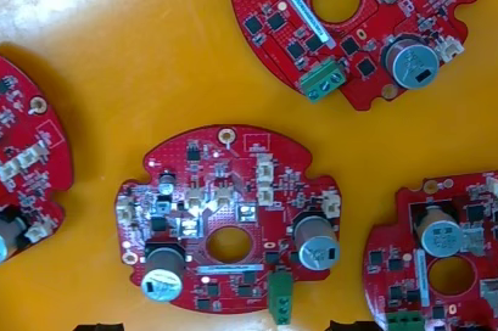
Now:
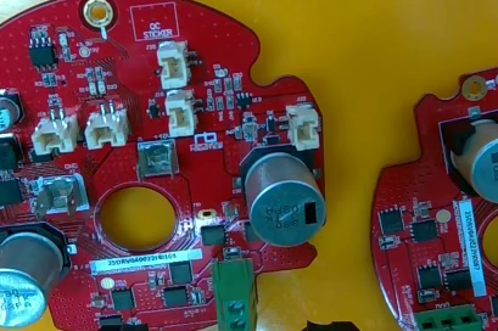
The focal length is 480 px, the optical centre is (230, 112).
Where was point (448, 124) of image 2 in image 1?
[414, 205]
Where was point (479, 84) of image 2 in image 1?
[433, 185]
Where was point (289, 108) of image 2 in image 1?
[324, 193]
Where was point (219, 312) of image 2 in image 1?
[271, 302]
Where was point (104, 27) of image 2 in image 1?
[228, 143]
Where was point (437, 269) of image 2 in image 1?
[401, 288]
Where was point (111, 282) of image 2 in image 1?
[207, 279]
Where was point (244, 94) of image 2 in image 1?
[300, 183]
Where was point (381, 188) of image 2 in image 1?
[372, 237]
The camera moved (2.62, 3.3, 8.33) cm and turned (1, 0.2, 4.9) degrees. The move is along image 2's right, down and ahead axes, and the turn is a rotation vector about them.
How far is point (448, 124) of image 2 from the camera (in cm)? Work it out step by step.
Match in image 1: (414, 205)
Lens distortion: small
With the camera's turn undone = (414, 205) rotated by (-1, -0.2, -4.9) degrees = (420, 198)
Shift in y = 198 - 124 = 74 px
Pixels from centre = 198 - 112 = 86 px
Depth = (focal length * move down - pixels from centre * move ahead) / shift = (480 * 3.3 - 86 * 8.33) / 74 = (1584 - 716.38) / 74 = 867.62 / 74 = 11.7 cm
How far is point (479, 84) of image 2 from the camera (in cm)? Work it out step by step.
Match in image 1: (433, 185)
Lens distortion: small
With the camera's turn undone = (433, 185) rotated by (-1, -0.2, -4.9) degrees = (437, 176)
Shift in y = 176 - 84 = 92 px
Pixels from centre = 176 - 112 = 64 px
Depth = (focal length * move down - pixels from centre * move ahead) / shift = (480 * 3.3 - 64 * 8.33) / 92 = (1584 - 533.12) / 92 = 1050.88 / 92 = 11.4 cm
